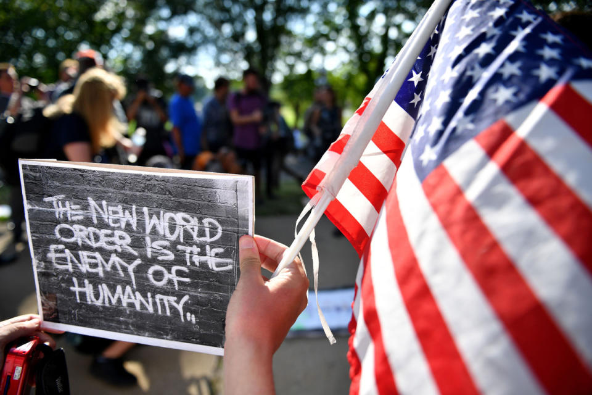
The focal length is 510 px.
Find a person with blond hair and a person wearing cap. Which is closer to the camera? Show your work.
Person with blond hair: pixel (102, 146), depth ~ 273.8 cm
Person wearing cap: pixel (185, 122), depth ~ 492.4 cm
Compare the depths: 273.8 < 492.4
Answer: person with blond hair
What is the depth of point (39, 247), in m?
1.449
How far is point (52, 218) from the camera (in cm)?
142.6
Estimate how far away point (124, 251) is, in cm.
141.2
